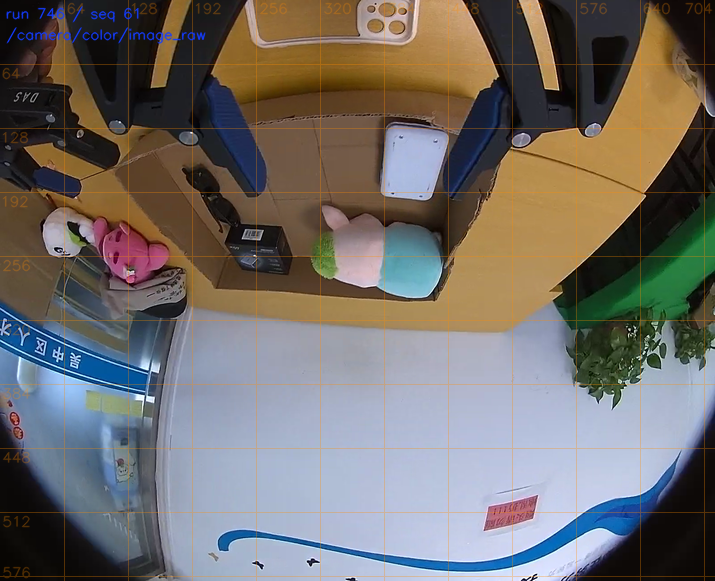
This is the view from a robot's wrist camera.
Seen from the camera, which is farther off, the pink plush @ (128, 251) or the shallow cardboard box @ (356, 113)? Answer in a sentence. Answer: Between the pink plush @ (128, 251) and the shallow cardboard box @ (356, 113), the more distant from the lens is the pink plush.
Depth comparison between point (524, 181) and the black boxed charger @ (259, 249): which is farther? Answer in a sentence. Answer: In this photo, of point (524, 181) and the black boxed charger @ (259, 249), the more distant one is the black boxed charger @ (259, 249).
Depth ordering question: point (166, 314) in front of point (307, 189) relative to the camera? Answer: no
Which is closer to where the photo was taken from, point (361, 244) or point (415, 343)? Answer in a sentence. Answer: Point (361, 244) and point (415, 343) differ in depth, and the closer of them is point (361, 244).
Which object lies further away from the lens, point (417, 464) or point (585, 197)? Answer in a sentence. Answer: Between point (417, 464) and point (585, 197), the one lying at greater depth is point (417, 464).
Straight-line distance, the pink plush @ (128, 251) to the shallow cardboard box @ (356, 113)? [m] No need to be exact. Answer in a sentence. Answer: The pink plush @ (128, 251) and the shallow cardboard box @ (356, 113) sit about 0.59 m from each other.
